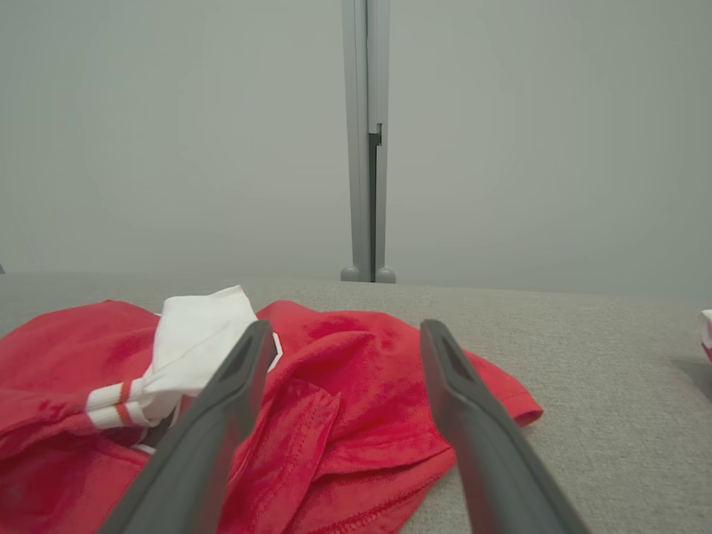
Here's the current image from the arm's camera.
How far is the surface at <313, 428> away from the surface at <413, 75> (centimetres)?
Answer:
55.5 cm.
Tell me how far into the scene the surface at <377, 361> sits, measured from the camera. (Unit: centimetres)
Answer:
20.0 cm.
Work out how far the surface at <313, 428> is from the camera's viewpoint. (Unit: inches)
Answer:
6.6 in.
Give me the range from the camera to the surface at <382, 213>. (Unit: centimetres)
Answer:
67.1 cm.
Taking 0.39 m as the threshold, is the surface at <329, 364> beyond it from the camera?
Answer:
No.
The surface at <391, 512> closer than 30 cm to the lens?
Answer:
Yes.
